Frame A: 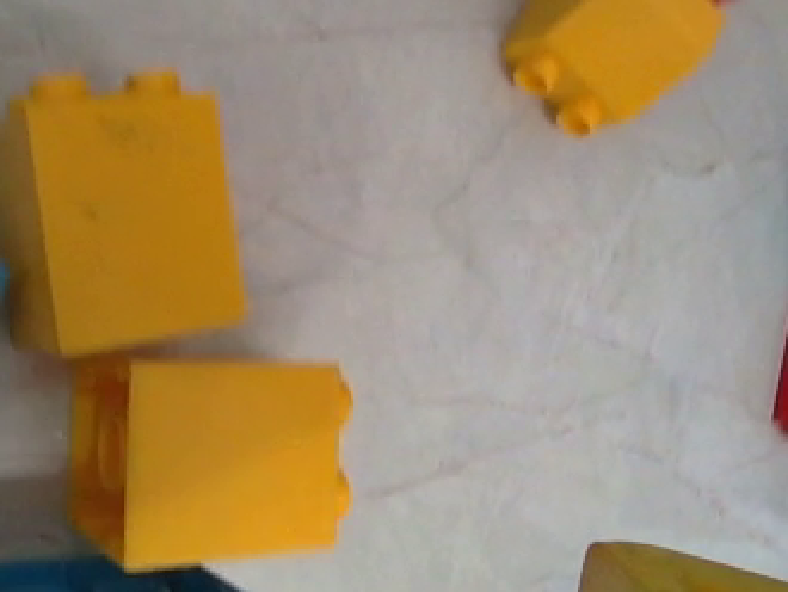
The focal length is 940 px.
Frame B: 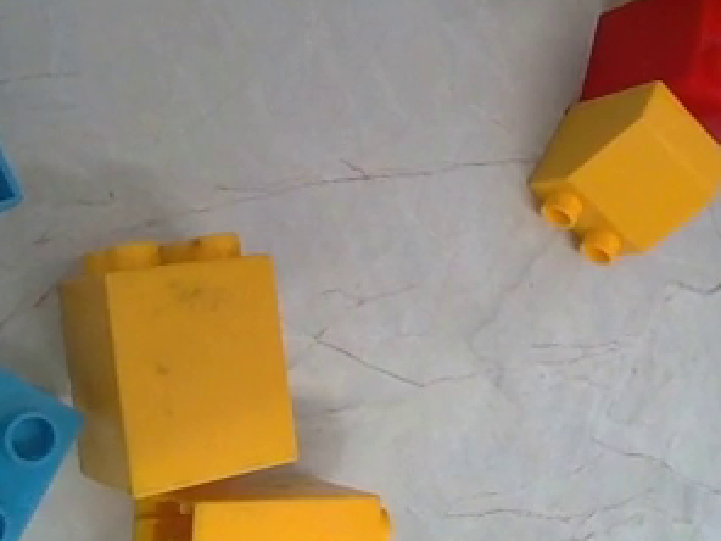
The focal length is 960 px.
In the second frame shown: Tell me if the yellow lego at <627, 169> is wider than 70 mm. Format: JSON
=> {"value": false}
